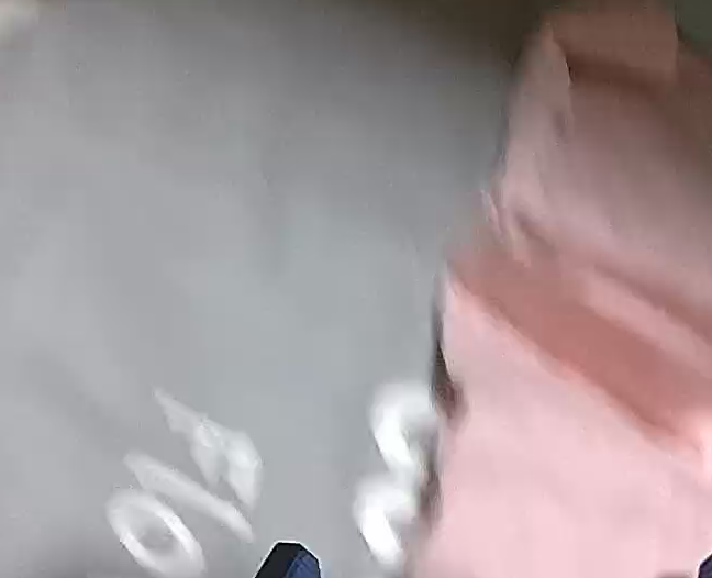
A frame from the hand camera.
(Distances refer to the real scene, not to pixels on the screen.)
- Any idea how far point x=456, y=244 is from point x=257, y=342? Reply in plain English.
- In the real scene, point x=456, y=244 and point x=257, y=342 are separated by 7.3 cm, point to point.
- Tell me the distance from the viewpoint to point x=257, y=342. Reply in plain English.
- In this image, the depth of point x=257, y=342 is roughly 15.3 cm.
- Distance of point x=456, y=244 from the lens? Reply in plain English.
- Measured from the camera, point x=456, y=244 is 19.8 cm away.
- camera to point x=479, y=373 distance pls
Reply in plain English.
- Point x=479, y=373 appears at a camera distance of 16.2 cm.
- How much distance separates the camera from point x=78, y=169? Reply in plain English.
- In camera coordinates, point x=78, y=169 has a depth of 17.5 cm.
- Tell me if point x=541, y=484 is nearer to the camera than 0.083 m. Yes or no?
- no
